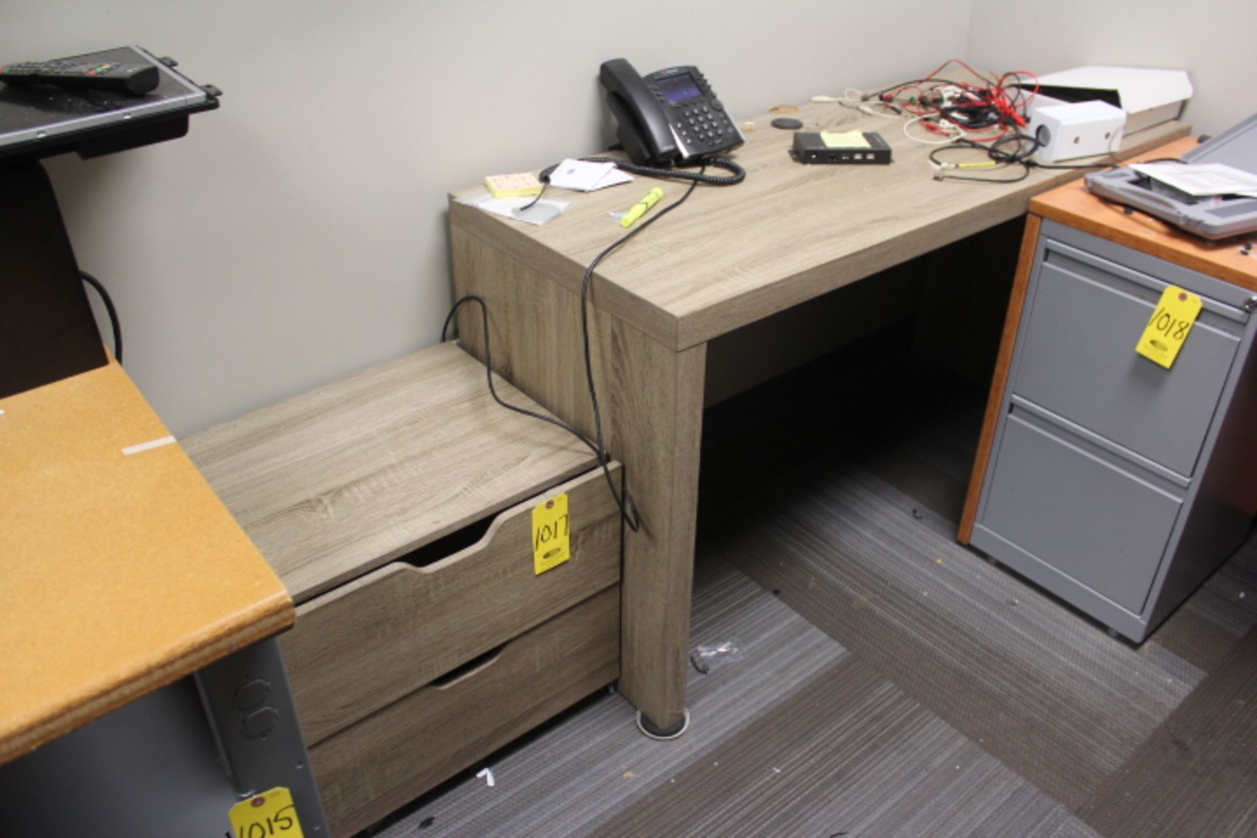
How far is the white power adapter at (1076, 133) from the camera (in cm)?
161.6
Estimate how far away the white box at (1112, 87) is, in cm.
178.7
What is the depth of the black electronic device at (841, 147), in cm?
160.4
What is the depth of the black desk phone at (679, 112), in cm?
155.7
